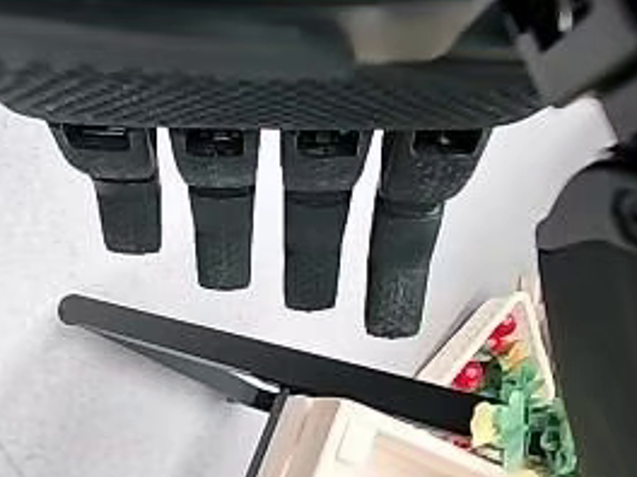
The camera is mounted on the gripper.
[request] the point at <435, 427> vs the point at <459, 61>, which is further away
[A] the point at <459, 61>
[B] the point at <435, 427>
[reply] B
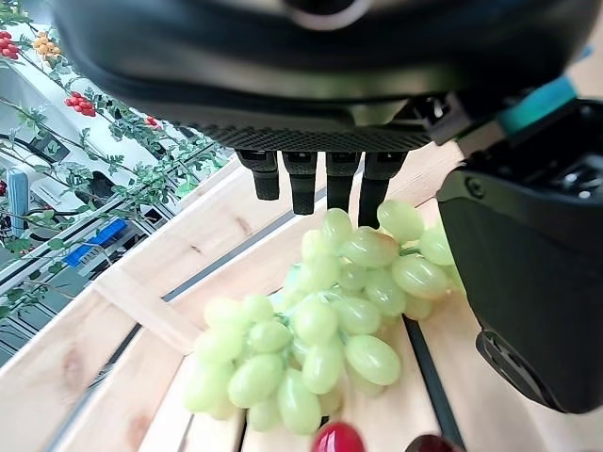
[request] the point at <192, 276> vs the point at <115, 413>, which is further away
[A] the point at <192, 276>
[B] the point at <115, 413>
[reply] A
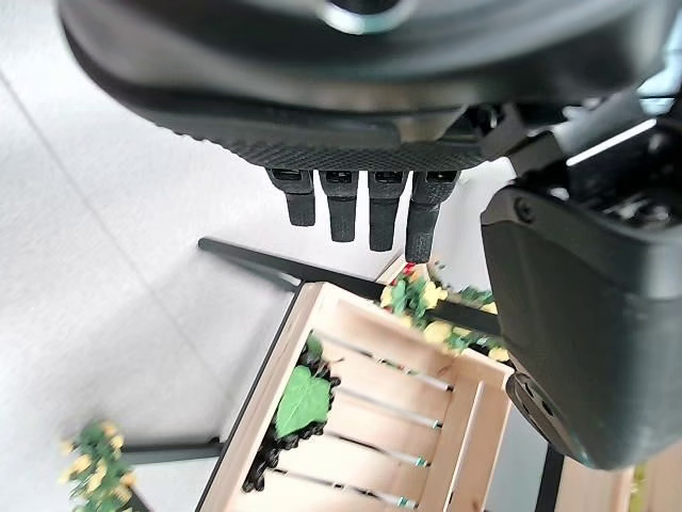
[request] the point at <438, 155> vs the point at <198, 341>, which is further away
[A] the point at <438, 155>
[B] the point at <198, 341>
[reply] B
